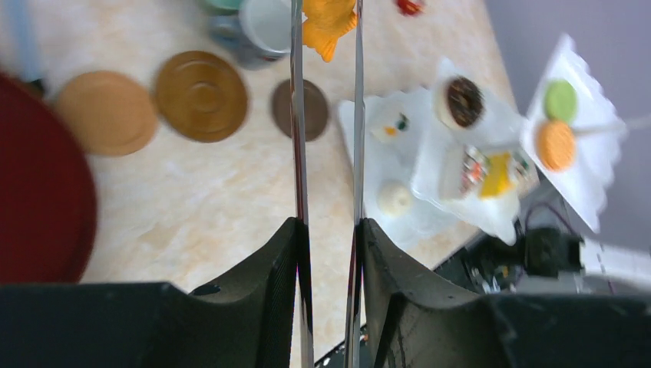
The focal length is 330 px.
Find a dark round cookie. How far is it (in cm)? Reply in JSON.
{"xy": [464, 97], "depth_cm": 41.4}
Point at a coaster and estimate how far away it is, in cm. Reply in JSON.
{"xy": [202, 100], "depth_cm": 39.5}
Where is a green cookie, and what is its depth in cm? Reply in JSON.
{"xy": [561, 103], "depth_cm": 32.8}
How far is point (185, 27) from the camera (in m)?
0.398
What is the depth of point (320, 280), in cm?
46.4
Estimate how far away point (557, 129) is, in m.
0.315
